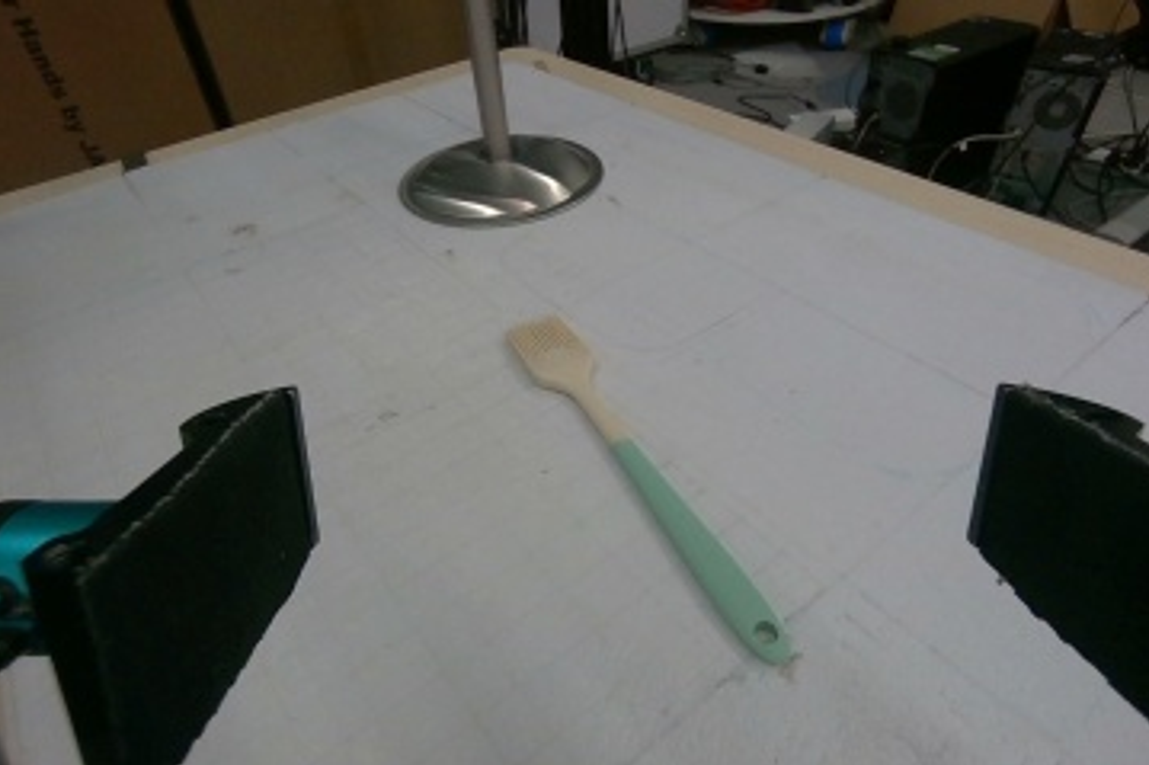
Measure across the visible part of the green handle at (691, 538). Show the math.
Physical span ≈ 10.5 cm
Edge pixels: (620, 443), (783, 661)
Span in the image = √((783 − 620)² + (661 − 443)²) = 272 px
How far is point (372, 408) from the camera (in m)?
0.328
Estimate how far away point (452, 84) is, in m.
0.674
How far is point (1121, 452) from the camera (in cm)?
6.6
